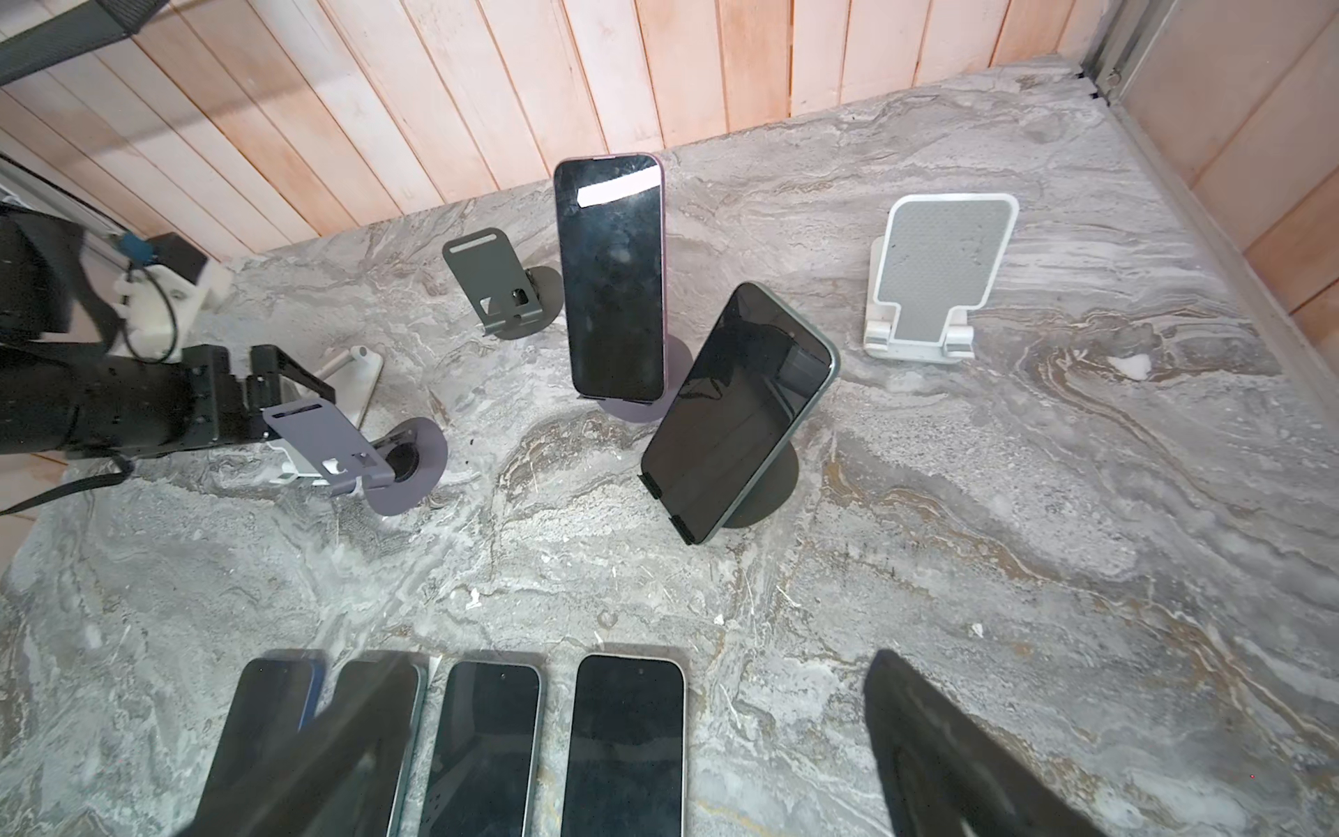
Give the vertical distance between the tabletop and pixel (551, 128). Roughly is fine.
4 cm

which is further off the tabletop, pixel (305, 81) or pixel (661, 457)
pixel (305, 81)

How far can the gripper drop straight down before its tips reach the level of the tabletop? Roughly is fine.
22 cm

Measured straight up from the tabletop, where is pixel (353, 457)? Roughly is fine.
6 cm

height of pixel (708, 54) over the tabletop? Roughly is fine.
7 cm

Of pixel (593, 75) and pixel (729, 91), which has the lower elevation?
pixel (729, 91)

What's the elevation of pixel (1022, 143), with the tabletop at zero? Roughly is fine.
0 cm

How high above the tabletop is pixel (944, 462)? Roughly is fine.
0 cm

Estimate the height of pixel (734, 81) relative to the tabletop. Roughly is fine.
4 cm

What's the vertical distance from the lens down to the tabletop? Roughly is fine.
32 cm

